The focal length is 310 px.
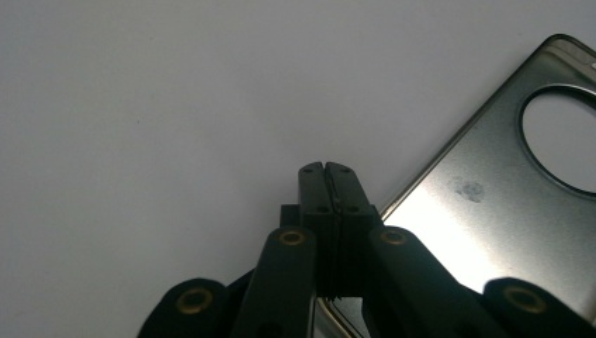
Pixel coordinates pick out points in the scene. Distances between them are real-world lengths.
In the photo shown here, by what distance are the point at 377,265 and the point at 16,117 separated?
5.53 inches

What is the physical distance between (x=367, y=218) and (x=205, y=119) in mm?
80

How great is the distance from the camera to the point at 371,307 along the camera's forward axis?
69 mm

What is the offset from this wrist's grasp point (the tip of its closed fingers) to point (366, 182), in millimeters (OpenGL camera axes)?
(18, 1, -7)

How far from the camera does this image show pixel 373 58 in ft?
0.471

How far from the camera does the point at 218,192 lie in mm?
113

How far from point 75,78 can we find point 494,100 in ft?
0.599

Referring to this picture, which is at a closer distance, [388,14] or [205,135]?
[205,135]

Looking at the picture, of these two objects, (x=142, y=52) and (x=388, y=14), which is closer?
(x=142, y=52)

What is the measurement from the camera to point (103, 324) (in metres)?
0.094

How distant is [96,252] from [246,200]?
0.172 feet

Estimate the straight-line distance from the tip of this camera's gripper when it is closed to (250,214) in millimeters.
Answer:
28

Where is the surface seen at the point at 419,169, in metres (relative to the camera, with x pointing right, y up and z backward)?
(0.050, 0.000, -0.124)

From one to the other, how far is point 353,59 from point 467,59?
0.189 feet

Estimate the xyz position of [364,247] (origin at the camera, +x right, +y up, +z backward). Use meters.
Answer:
(0.016, -0.019, -0.074)

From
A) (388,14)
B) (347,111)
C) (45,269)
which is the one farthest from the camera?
(388,14)

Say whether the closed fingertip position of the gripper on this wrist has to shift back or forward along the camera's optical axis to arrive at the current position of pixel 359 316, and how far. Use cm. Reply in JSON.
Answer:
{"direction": "back", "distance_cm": 2.7}

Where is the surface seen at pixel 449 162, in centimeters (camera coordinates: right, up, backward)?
(6.3, 0.3, -12.6)

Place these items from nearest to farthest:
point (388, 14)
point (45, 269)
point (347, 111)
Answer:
1. point (45, 269)
2. point (347, 111)
3. point (388, 14)

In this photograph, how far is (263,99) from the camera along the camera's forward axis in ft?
0.425

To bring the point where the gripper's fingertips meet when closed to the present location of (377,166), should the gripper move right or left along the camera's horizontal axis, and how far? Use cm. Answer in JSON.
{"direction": "right", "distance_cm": 2.3}

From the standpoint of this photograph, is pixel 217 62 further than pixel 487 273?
Yes

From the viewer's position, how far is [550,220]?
119 mm

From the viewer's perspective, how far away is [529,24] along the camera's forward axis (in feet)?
0.532

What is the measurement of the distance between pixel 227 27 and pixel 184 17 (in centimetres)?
2.0

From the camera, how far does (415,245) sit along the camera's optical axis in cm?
6.6

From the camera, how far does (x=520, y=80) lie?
0.144m
